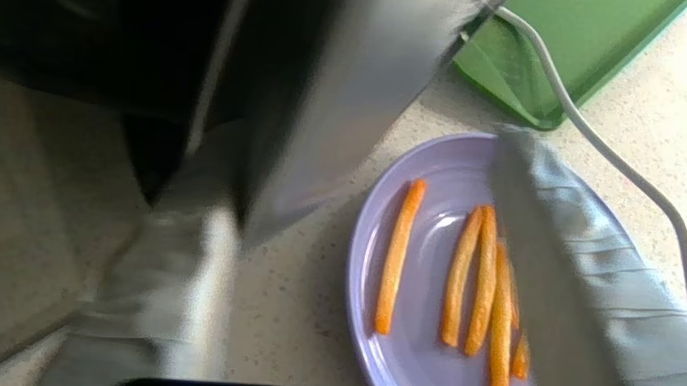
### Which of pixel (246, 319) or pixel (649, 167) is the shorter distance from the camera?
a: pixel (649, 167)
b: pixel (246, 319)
b

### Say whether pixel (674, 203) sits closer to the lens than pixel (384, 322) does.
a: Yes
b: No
b

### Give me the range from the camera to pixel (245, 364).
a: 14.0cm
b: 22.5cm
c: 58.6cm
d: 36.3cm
b

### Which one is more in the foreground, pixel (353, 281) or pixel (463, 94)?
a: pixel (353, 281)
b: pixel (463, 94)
a

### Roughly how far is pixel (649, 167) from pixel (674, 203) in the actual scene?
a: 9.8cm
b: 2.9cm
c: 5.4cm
b

